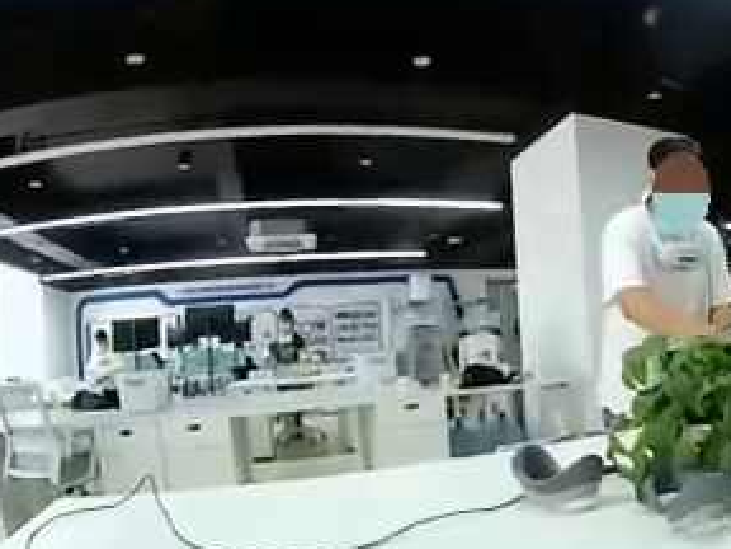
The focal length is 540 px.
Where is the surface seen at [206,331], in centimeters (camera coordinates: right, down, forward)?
(-165.5, 52.9, 534.0)

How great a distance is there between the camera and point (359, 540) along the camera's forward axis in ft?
2.40

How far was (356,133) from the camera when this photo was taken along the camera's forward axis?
369.1 centimetres

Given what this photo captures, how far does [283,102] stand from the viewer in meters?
3.22

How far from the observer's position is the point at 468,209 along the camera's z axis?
5133 millimetres

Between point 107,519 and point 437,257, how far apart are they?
4.73 metres

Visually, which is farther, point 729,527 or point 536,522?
point 536,522

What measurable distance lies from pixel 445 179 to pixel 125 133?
2.70 m

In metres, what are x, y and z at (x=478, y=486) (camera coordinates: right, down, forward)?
(0.205, 0.407, 0.956)

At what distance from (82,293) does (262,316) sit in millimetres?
2328

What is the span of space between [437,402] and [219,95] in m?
2.21

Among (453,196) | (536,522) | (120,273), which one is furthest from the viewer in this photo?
(120,273)

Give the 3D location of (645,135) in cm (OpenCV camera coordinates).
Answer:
(184.1, -100.6, 321.9)

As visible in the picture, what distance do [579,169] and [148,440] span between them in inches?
114.92

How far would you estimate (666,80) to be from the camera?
8.716 feet

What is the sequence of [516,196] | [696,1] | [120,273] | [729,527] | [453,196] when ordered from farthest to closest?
1. [120,273]
2. [453,196]
3. [516,196]
4. [696,1]
5. [729,527]

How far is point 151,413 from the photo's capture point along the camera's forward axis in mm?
2623

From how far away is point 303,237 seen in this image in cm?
528.6

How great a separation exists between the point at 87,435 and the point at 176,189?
8.594 ft

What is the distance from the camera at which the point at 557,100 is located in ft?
10.18

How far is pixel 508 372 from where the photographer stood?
9.575 ft

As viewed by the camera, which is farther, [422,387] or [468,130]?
[468,130]
